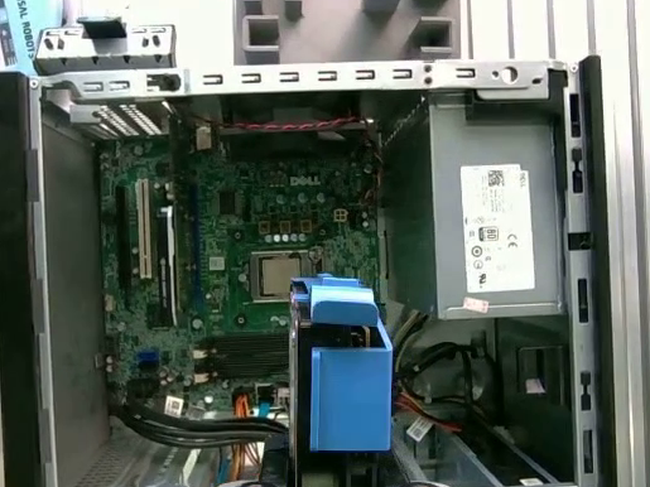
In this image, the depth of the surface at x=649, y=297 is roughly 486 mm.
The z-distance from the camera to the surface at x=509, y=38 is 482 mm.
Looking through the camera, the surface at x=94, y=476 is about 348 mm away.
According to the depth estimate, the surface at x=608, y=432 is 300 mm from the camera.
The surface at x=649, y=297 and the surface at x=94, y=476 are 510 mm apart.
